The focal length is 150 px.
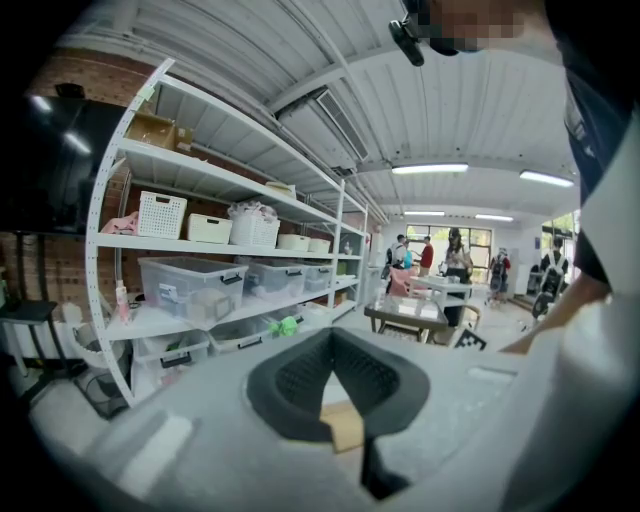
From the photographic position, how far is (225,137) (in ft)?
2.829

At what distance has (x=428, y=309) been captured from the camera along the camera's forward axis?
1051mm

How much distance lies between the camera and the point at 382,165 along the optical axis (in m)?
2.382

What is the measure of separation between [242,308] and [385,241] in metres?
5.020

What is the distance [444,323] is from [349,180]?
2.746 meters

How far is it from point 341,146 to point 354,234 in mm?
1441

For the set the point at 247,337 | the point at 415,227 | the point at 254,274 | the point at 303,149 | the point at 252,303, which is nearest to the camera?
the point at 247,337

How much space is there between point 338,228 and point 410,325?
1264 mm

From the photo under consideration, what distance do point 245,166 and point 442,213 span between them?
15.932 ft

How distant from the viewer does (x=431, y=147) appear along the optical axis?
1770 millimetres

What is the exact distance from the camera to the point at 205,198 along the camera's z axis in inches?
41.74

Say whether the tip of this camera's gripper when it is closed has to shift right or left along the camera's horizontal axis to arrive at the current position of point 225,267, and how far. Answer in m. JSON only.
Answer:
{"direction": "left", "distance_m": 0.638}

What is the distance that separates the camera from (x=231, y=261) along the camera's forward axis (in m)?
1.328

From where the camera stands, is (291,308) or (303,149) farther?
(303,149)

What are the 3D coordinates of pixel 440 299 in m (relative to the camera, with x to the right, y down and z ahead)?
(1.375, 0.548, 1.521)

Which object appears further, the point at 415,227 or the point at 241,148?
the point at 415,227

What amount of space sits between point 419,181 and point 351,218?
69.74 inches

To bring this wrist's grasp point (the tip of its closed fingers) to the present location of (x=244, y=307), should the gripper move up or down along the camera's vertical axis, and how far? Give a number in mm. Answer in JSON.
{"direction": "down", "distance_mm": 313}

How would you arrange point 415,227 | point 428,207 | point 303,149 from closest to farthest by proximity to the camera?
point 303,149
point 428,207
point 415,227

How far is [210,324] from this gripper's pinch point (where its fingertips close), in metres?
0.836

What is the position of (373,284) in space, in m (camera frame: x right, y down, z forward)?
(1.259, 0.809, 3.854)

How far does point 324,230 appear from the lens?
2.497 m

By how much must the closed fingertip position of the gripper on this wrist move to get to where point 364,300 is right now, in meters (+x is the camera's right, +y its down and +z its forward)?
(0.856, 0.991, 3.138)

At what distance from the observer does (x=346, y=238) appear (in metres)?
2.708

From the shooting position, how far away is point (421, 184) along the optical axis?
294.3 cm

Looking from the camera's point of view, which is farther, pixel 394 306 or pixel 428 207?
pixel 428 207

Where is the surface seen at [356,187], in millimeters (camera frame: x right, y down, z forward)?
(645, -1409, 3007)
